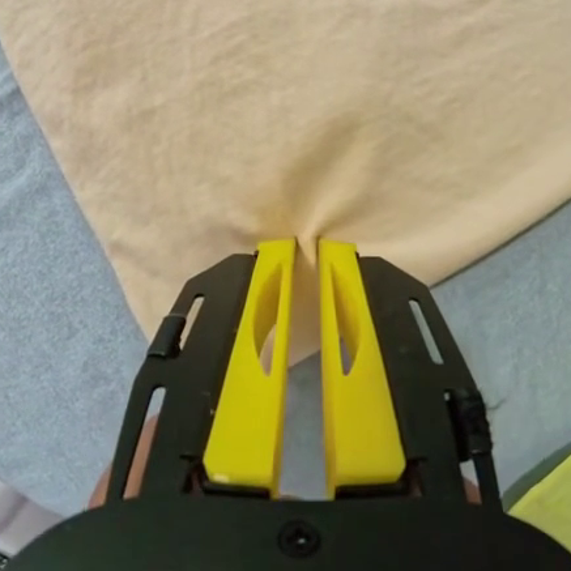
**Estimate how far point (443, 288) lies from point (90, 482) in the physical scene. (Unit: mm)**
Roughly 350mm in a straight line.

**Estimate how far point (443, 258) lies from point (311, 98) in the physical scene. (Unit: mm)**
Roughly 147mm in a straight line.

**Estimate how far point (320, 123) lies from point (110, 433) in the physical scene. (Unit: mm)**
Roughly 288mm in a straight line.

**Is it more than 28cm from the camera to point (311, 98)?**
no

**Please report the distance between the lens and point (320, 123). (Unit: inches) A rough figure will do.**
I'd say 9in.

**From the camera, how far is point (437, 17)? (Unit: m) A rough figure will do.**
0.20m, roughly.

